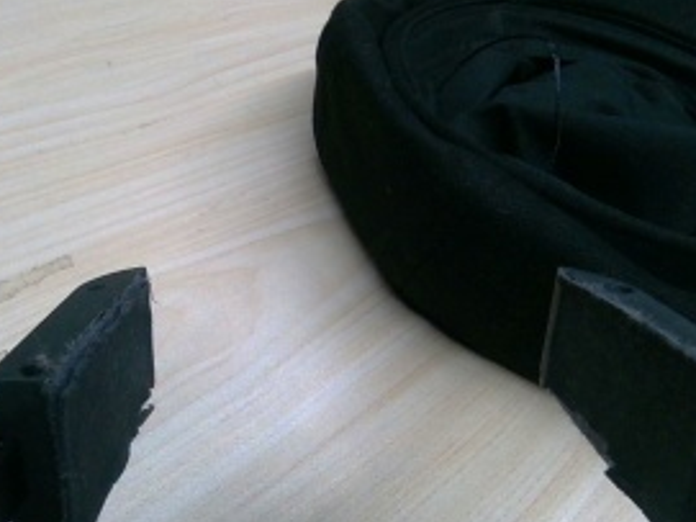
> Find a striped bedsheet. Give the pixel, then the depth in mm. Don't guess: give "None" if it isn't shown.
None
